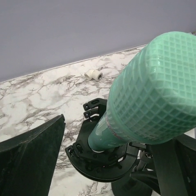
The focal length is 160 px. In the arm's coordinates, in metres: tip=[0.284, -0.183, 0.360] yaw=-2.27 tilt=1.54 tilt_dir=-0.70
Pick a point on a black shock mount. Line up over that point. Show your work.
Black shock mount: pixel (99, 159)
Going straight down, the gripper lands at: (108, 187)
Error right in the image ≈ -0.008 m
Error up in the image ≈ -0.018 m, after correcting for the viewing angle (in raw pixels, the point is above the landing spot)
Image right, in the arm's axes = (cos(yaw), sin(yaw)) = (cos(-2.27), sin(-2.27)) = (-0.644, -0.765)
Image up, in the arm's axes = (-sin(yaw), cos(yaw)) = (0.765, -0.644)
Move = error right × image right + error up × image up = -0.008 × (-0.644, -0.765) + (-0.018) × (0.765, -0.644) = (-0.009, 0.018) m
Target = tip + move = (0.284, -0.183) + (-0.009, 0.018) = (0.275, -0.165) m
Length of the move = √((-0.009)² + 0.018²) = 0.02012 m
Lined up to begin with (within 0.02 m)? 0.02012 ≥ 0.02, so no
